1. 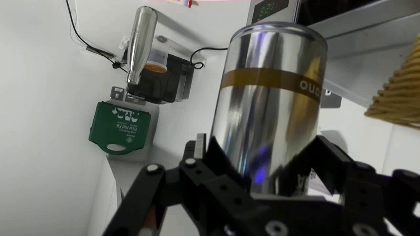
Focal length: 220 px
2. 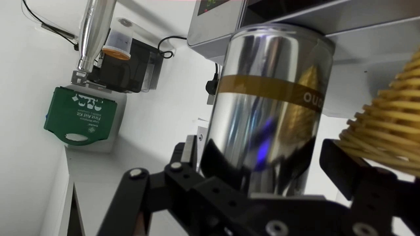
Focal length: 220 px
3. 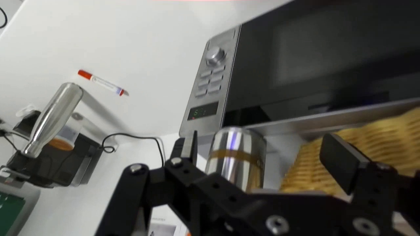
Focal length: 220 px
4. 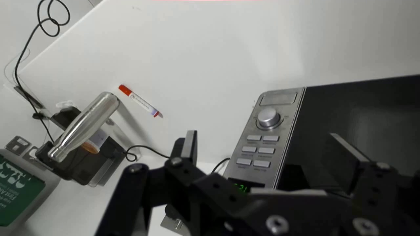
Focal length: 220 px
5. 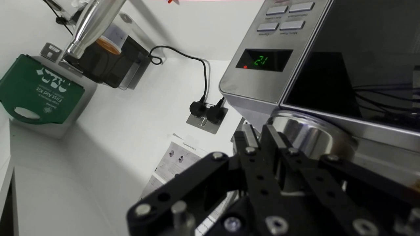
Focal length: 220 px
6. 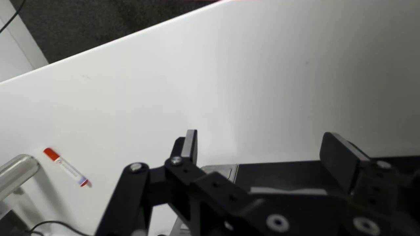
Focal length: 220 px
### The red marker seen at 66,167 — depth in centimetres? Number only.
61.4

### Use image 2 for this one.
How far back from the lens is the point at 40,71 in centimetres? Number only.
135.6

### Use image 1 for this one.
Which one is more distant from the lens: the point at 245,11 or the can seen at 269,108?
point at 245,11

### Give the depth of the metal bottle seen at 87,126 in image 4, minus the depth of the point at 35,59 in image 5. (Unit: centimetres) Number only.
-62.6

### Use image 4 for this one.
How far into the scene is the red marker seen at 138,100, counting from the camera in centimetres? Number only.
68.3

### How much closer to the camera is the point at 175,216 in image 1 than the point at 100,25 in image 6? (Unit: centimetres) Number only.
60.2

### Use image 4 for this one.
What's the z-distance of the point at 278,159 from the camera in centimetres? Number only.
29.2

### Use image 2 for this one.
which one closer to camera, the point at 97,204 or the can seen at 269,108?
can seen at 269,108

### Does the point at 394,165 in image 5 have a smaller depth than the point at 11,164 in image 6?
Yes.

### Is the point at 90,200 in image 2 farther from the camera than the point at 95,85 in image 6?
Yes.

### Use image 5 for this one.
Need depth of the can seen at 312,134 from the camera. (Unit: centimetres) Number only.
16.1

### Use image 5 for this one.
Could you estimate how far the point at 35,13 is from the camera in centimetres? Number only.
127.3

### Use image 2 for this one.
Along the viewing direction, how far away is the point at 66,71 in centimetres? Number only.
143.5

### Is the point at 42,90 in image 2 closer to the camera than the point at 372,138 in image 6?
No.

